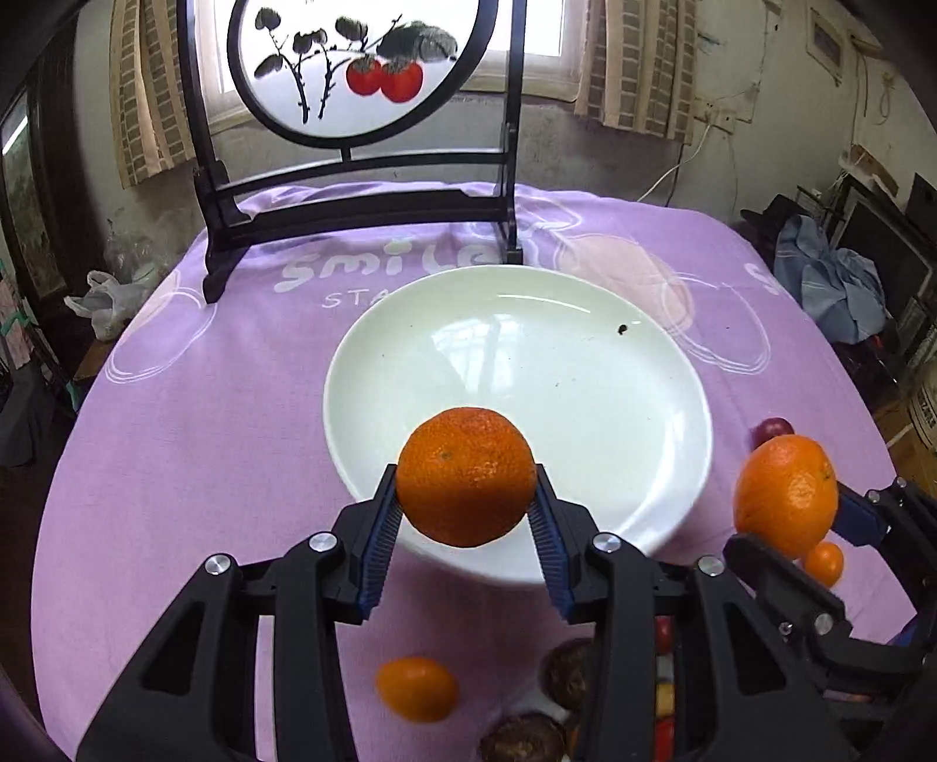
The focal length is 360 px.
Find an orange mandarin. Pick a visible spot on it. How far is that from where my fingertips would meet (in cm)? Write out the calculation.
Where the fingertips would meet: at (462, 480), depth ~ 13.1 cm
Orange mandarin: at (465, 477), depth ~ 9.5 cm
Forward = object depth - fingertip depth = 9.5 - 13.1 = -3.6 cm
Right of the fingertips ~ 0.1 cm
Down from the fingertips ~ -1.0 cm
Total distance = sqrt(forward**2 + right**2 + down**2) = sqrt((-3.6)**2 + 0.1**2 + (-1.0)**2) = 3.7 cm
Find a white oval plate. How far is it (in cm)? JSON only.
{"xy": [586, 376], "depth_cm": 25.9}
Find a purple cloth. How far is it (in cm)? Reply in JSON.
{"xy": [177, 439], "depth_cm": 21.1}
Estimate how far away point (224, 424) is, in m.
0.22
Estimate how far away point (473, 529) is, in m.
0.10
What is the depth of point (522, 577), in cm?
14.3
